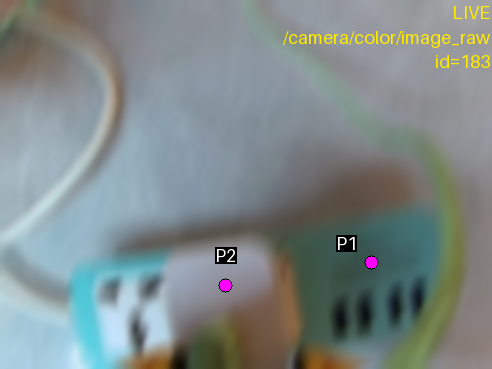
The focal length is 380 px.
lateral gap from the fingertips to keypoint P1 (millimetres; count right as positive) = 50
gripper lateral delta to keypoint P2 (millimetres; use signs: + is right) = -3
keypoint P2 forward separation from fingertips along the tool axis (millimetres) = 8
